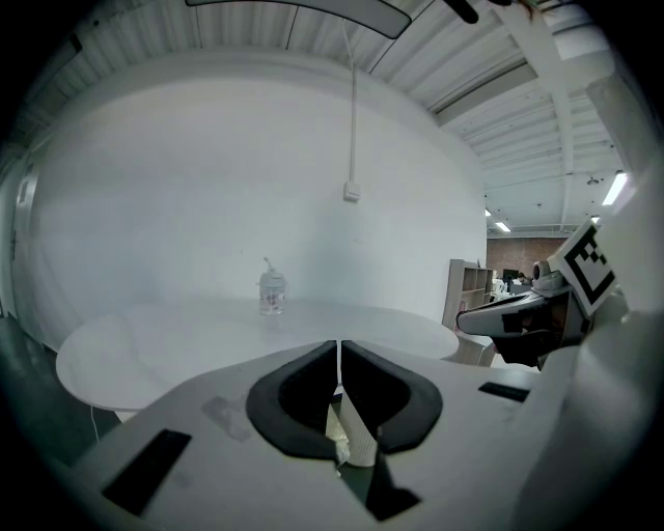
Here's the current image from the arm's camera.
**Please report the distance between the lens and pixel (410, 130). (Unit: cm)**
about 99.4 cm

**From the camera, how far is pixel (211, 224), in cm?**
about 58.2 cm

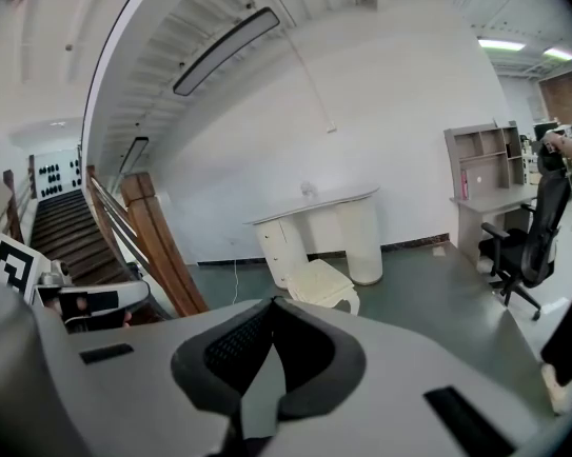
**Please report the distance between the lens and pixel (358, 147). (Unit: cm)**
about 130.7 cm

**From the camera, how far is the stool at (320, 281), in cm?**
about 84.3 cm

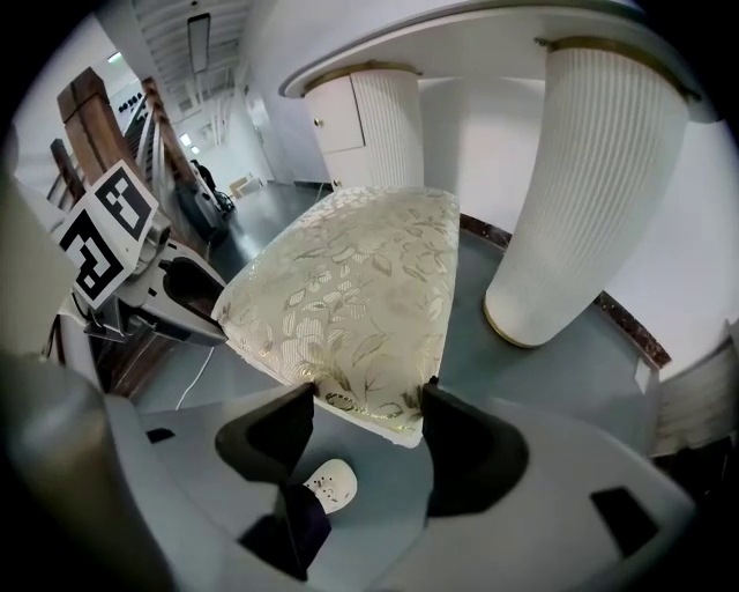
**Please report the distance between the lens and pixel (434, 165). (Unit: cm)**
about 74.8 cm

**From the camera, how far is pixel (361, 137), in cm?**
about 42.3 cm

